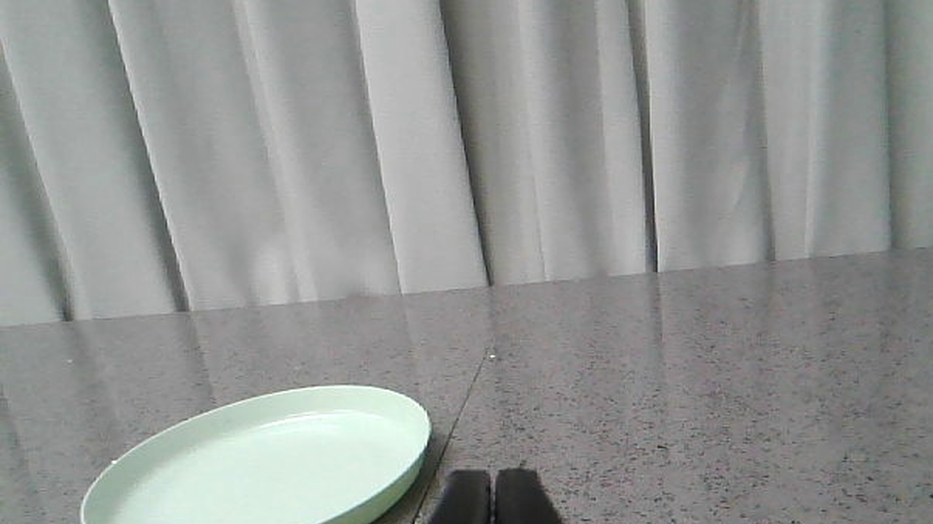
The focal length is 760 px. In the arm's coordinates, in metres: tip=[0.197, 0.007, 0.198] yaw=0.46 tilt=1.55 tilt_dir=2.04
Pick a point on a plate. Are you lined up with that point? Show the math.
Plate: pixel (259, 479)
Where the gripper would land, going straight down: (494, 522)
Offset right in the image ≈ -0.151 m
Offset up in the image ≈ 0.276 m
Image right, in the arm's axes = (cos(yaw), sin(yaw)) = (cos(0.46), sin(0.46)) = (0.896, 0.444)
Image up, in the arm's axes = (-sin(yaw), cos(yaw)) = (-0.444, 0.896)
Move = offset right · image right + offset up · image up = -0.151 · (0.896, 0.444) + 0.276 · (-0.444, 0.896) = (-0.258, 0.180) m
Goal = tip + move = (0.197, 0.007) + (-0.258, 0.180) = (-0.061, 0.187) m
Distance to move = √((-0.258)² + 0.180²) = 0.315 m
Lined up (within 0.02 m)? 0.315 ≥ 0.02, so no
